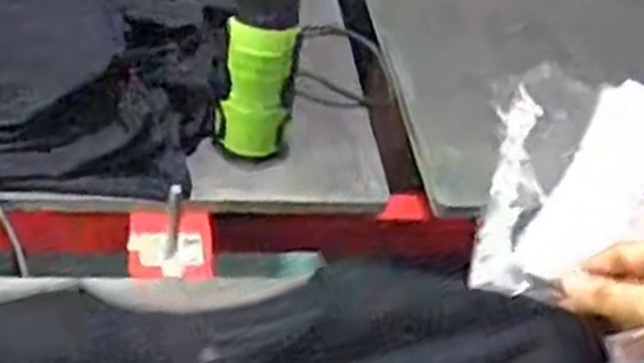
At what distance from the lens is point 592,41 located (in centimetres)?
138.7

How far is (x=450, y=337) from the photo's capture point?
0.65 metres

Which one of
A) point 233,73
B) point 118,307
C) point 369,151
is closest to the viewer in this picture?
point 118,307

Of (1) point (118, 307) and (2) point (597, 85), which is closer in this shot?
(1) point (118, 307)

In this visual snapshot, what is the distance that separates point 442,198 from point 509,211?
0.08 m

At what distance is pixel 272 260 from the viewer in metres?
1.03

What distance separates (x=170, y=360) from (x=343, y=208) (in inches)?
16.73

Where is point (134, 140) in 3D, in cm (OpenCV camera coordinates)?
(-19.9, -4.3, 100.3)

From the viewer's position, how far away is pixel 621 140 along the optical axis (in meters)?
1.10

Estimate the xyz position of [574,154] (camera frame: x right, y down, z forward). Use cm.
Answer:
(27.7, -3.0, 108.2)

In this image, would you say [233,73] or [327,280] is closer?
[327,280]

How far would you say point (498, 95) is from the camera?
3.776 feet

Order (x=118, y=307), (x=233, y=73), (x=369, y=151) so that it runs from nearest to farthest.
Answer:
(x=118, y=307)
(x=233, y=73)
(x=369, y=151)

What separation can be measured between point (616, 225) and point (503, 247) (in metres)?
0.13

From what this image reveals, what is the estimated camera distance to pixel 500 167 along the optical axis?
1.02 meters

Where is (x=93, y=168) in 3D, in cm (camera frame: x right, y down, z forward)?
(-24.4, -1.3, 100.8)

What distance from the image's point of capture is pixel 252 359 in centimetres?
63.8

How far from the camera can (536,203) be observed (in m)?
1.02

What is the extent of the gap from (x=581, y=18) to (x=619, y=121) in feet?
1.08

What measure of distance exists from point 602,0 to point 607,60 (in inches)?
3.53

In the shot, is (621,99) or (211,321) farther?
(621,99)

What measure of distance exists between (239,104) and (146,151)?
11.7cm

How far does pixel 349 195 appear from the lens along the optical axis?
1.02 meters
